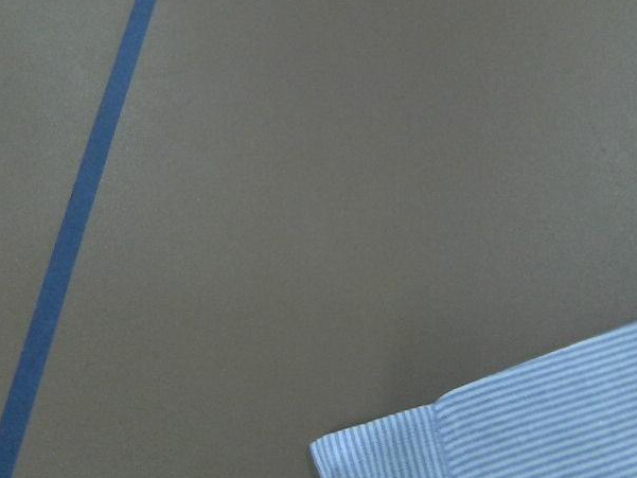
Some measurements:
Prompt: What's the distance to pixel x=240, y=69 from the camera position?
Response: 0.221 m

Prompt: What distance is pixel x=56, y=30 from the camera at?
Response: 0.235 m

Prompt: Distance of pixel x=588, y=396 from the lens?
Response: 0.165 m

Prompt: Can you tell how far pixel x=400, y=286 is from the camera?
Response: 0.184 m

